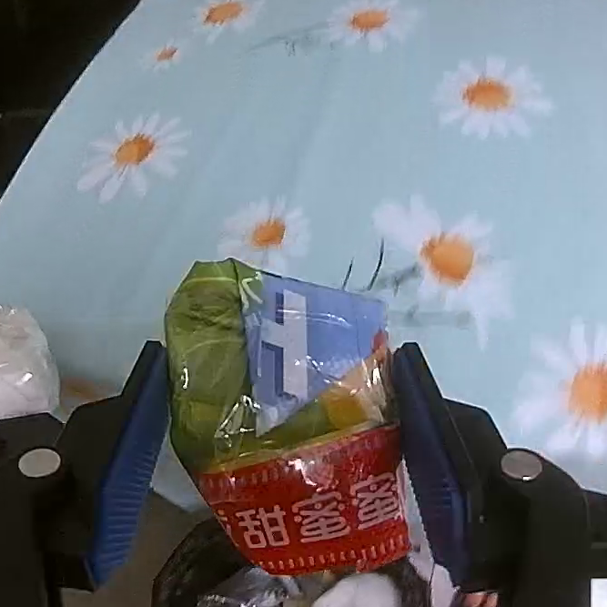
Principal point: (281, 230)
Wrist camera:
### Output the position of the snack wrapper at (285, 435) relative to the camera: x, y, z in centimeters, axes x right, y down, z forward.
(0.2, 4.0, 10.0)

